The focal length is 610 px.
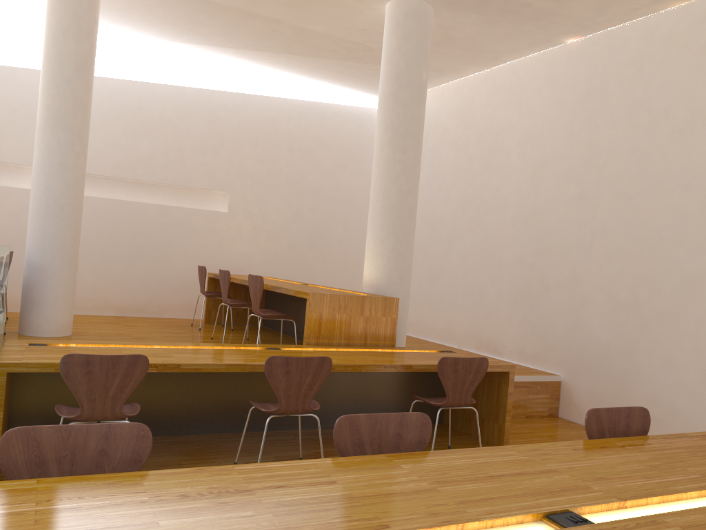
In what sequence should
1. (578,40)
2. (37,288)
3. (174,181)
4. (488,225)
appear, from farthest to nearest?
(174,181)
(488,225)
(578,40)
(37,288)

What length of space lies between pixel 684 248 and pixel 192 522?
435 cm

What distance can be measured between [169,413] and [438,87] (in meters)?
5.44

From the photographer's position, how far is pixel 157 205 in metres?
7.45

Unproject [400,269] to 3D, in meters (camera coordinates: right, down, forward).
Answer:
(0.41, 0.04, 5.27)

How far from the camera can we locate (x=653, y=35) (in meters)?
4.96

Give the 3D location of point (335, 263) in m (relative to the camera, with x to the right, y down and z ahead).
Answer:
(-0.25, -0.01, 8.54)

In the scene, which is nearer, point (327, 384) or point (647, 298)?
point (327, 384)

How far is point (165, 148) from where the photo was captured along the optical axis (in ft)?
24.5

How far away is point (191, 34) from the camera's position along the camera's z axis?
6751 millimetres

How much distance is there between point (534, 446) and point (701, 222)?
310cm

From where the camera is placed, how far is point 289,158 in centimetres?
819

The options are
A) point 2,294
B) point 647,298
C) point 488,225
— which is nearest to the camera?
point 2,294

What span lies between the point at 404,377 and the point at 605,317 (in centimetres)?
184

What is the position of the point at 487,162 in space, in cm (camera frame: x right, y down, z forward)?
(149, -113, 674)

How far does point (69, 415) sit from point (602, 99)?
4.84 meters

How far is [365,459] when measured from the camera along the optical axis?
189 cm

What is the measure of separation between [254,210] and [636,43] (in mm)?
4798

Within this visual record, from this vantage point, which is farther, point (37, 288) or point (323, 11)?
point (323, 11)

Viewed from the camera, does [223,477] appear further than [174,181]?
No

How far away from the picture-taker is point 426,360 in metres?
4.15

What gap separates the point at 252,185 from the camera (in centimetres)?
798

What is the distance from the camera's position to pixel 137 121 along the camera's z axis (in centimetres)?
732
